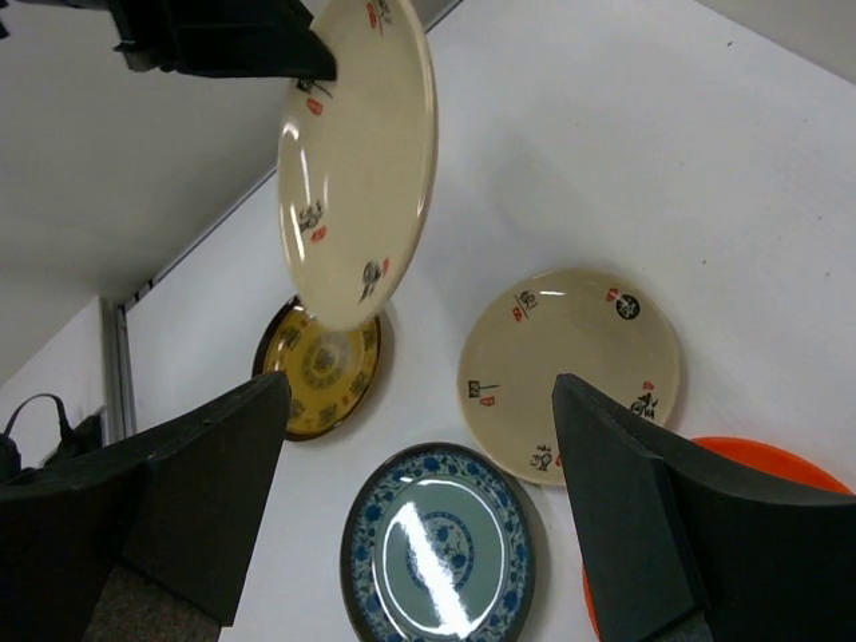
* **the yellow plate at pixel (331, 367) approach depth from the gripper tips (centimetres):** 19
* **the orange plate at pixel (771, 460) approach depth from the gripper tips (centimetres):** 4
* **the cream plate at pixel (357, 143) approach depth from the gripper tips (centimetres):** 15
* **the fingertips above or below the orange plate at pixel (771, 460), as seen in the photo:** above
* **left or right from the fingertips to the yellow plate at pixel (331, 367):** left
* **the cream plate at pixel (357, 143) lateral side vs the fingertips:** left
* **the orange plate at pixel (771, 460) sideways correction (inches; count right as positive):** +7
